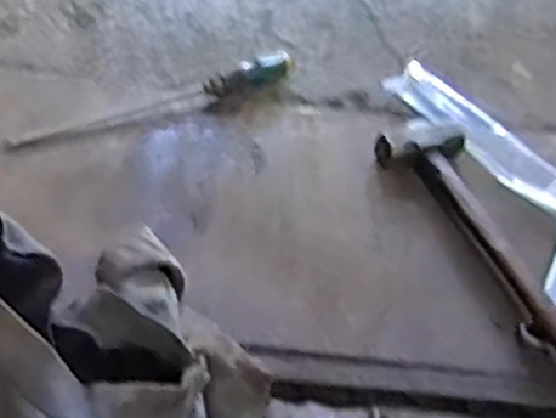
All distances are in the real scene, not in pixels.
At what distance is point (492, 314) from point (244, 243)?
0.870 ft

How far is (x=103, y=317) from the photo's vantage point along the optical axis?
2.120 ft

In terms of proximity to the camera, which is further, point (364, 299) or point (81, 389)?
point (364, 299)

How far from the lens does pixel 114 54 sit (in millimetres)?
1041

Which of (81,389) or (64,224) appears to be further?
(64,224)

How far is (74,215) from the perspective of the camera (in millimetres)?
846

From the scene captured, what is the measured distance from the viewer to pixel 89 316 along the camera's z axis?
64.3cm

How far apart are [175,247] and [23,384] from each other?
0.938 ft

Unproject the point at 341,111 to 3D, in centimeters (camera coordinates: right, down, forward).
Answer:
(7.9, -12.4, 103.5)

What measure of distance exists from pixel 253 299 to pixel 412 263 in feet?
0.604

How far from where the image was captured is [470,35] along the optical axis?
1.174m

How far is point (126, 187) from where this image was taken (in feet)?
2.831

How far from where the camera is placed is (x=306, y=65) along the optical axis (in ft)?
3.546

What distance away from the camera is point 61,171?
35.11 inches

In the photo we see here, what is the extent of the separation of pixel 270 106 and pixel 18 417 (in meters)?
0.550

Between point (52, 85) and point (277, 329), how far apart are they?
433 mm

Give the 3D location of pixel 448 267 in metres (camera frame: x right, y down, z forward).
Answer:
(0.181, 0.064, 0.889)

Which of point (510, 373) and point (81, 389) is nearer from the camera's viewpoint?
point (81, 389)

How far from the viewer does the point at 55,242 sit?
0.817 m

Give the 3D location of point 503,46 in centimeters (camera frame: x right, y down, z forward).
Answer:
(30.9, -22.5, 116.7)

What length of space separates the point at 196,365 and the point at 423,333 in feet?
0.972
